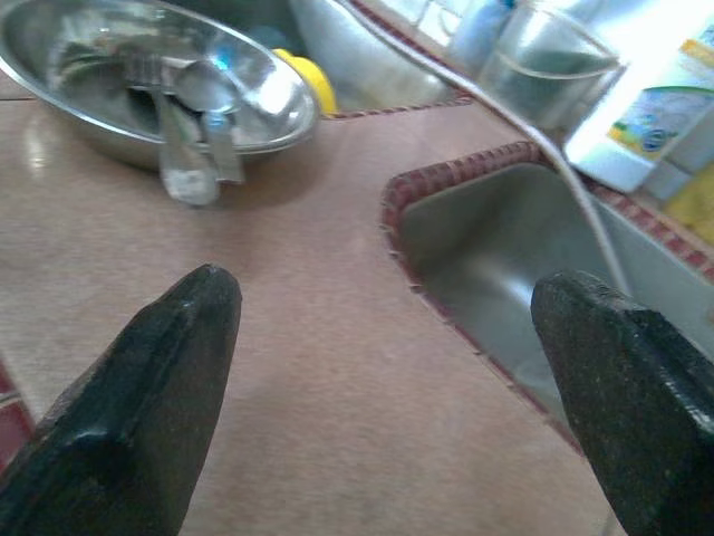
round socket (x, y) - Can't see any round socket
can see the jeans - No
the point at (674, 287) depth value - 413 mm
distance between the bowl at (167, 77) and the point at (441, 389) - 205 mm
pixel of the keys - Not in the image
